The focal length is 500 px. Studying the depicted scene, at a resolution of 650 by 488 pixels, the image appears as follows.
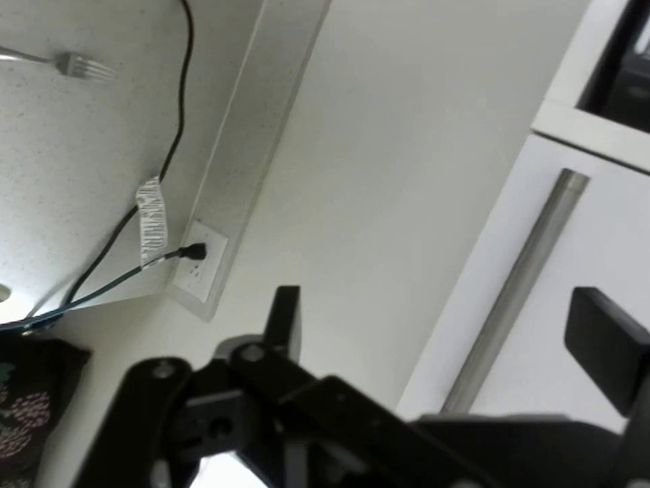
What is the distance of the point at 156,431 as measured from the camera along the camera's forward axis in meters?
0.089

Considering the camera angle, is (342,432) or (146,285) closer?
(342,432)

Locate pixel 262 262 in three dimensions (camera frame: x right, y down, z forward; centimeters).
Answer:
(-10.4, 3.1, 82.8)

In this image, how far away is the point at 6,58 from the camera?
50.4cm

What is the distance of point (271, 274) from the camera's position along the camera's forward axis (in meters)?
0.822

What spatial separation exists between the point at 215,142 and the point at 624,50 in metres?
0.636

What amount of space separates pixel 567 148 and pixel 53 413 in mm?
1027

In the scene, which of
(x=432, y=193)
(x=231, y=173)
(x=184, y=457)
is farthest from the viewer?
(x=231, y=173)

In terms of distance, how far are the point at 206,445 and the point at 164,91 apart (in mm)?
661

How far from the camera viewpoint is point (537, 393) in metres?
0.319

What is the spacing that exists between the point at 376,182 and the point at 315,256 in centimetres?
15.3

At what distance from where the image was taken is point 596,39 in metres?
0.288

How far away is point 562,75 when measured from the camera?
0.973 ft

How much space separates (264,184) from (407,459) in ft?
2.496

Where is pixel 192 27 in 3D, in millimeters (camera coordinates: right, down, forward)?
(-178, -293, 677)

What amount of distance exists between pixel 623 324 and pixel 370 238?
62.0 cm

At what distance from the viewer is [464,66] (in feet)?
2.195

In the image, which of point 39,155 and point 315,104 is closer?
point 39,155

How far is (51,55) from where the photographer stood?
1.777 ft

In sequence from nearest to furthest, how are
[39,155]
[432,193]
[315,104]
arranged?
[39,155]
[432,193]
[315,104]

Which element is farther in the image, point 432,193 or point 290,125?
point 290,125

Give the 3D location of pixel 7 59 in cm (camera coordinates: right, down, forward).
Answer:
(-31.8, -18.5, 50.8)

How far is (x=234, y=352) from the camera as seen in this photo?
11.4 centimetres
